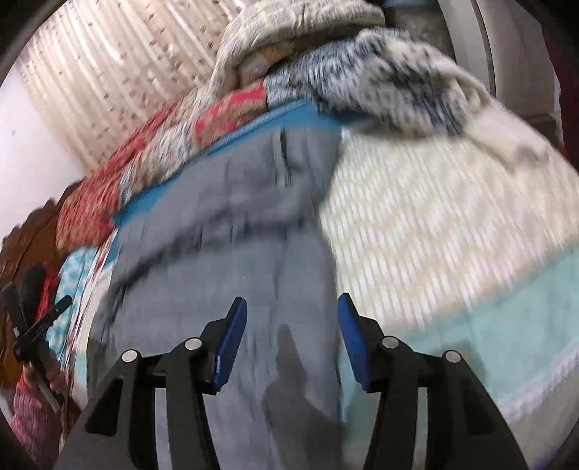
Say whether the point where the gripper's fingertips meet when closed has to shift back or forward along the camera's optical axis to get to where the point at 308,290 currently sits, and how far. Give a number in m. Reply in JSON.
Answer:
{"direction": "forward", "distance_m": 0.038}

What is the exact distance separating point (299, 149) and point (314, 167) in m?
0.03

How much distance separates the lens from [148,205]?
63.8 centimetres

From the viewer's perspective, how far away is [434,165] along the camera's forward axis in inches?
7.73

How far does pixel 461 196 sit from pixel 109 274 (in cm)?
82.8

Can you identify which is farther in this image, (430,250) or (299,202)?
(299,202)

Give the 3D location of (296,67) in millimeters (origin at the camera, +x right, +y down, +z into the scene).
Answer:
(17, -514, 482)

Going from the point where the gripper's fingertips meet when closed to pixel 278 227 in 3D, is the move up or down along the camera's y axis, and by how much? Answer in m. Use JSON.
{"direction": "up", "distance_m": 0.055}

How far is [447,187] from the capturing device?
17.4cm

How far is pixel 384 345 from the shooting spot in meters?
0.07

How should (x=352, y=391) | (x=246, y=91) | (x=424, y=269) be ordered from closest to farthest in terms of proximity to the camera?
1. (x=352, y=391)
2. (x=424, y=269)
3. (x=246, y=91)

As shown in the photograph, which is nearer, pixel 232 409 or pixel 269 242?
pixel 232 409

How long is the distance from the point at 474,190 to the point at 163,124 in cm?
119.1

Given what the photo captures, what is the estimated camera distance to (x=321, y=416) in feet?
0.39

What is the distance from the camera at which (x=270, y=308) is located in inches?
6.83

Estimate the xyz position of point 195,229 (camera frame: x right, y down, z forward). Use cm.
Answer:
(-11.7, -2.1, 25.5)

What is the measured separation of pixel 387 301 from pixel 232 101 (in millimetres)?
645

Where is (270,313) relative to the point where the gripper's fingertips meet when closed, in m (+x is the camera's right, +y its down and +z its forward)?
(-0.017, 0.017, 0.041)

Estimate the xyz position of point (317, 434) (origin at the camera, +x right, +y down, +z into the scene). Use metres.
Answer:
(0.018, 0.127, 0.110)

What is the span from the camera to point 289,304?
168mm

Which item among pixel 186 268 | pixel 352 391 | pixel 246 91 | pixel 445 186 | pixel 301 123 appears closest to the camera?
pixel 352 391

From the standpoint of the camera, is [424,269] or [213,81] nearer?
[424,269]

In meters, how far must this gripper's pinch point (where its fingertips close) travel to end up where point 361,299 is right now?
0.06

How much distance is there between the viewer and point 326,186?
25.3 centimetres

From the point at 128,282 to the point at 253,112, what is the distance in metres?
0.52

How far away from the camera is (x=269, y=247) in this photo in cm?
21.5

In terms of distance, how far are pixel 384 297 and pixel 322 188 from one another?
14.6 centimetres
